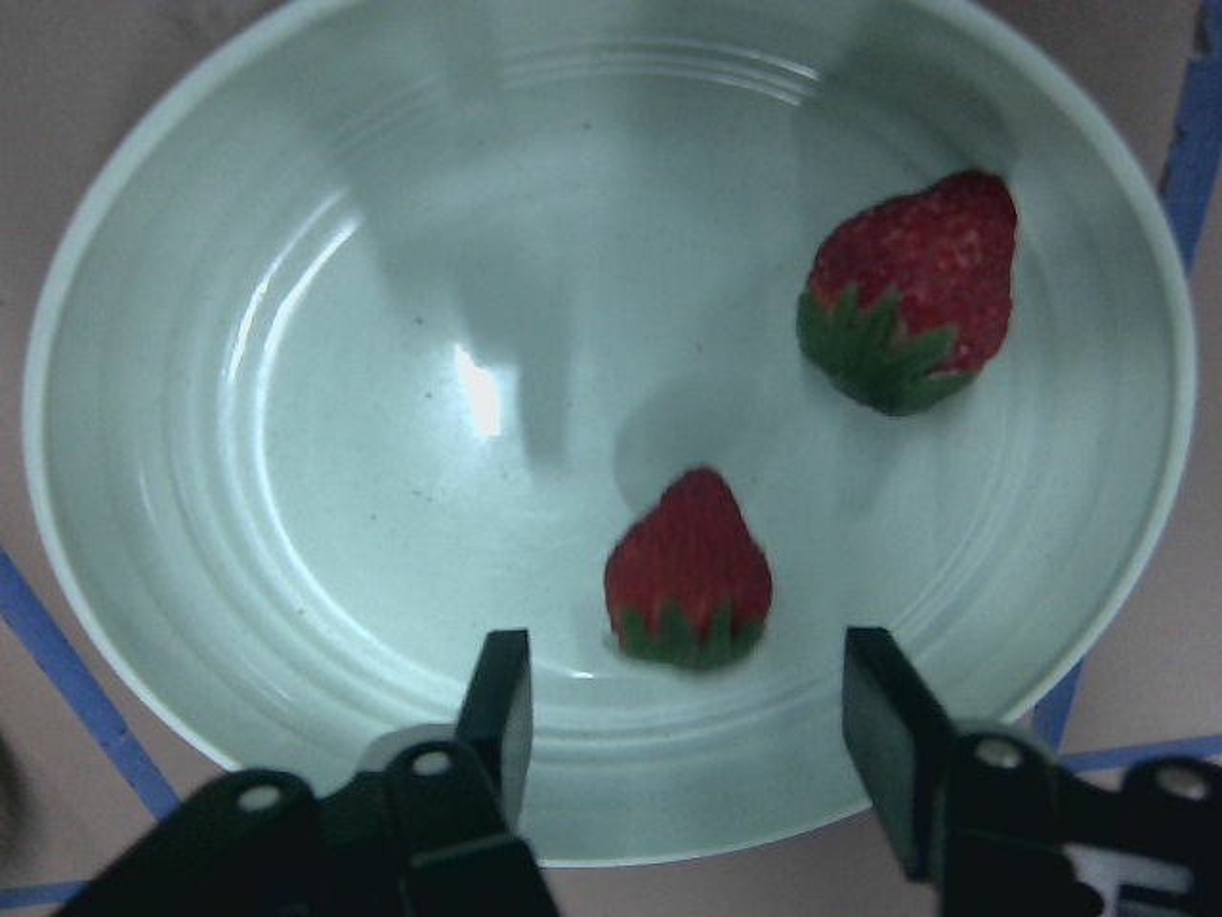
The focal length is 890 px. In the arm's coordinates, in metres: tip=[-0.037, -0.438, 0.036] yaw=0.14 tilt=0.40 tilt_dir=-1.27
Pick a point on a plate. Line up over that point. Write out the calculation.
Plate: at (289, 381)
Going straight down, the gripper lands at: (682, 615)
Error right in the picture ≈ -0.069 m
Error up in the picture ≈ 0.044 m
Picture right, in the arm's axes = (cos(yaw), sin(yaw)) = (cos(0.14), sin(0.14)) = (0.990, 0.140)
Picture up, in the arm's axes = (-sin(yaw), cos(yaw)) = (-0.140, 0.990)
Move = error right × picture right + error up × picture up = -0.069 × (0.990, 0.140) + 0.044 × (-0.140, 0.990) = (-0.074, 0.034) m
Goal = tip + move = (-0.037, -0.438) + (-0.074, 0.034) = (-0.111, -0.404) m
Length of the move = √((-0.074)² + 0.034²) = 0.081 m
Lined up already (within 0.02 m)? 0.081 ≥ 0.02, so no
